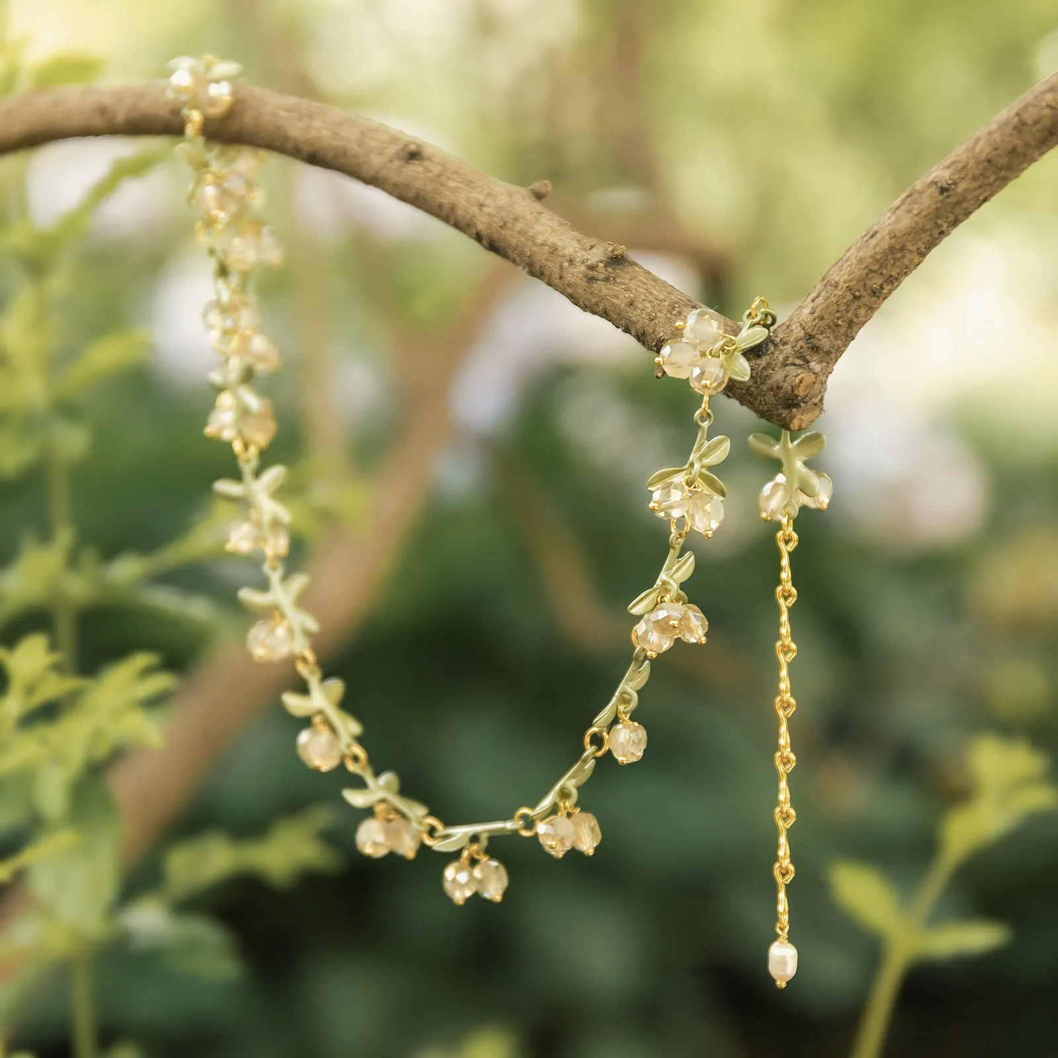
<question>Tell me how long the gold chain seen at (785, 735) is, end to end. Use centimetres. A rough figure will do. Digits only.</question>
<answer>8</answer>
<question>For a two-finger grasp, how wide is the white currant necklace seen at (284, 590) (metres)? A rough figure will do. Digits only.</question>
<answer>0.11</answer>
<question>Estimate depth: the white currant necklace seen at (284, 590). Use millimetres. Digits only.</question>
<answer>312</answer>
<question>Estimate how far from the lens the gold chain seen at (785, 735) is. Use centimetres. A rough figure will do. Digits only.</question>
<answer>29</answer>
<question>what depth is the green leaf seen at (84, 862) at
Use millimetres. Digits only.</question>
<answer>314</answer>
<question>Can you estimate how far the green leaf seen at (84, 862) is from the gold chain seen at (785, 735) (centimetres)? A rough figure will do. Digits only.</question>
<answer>13</answer>
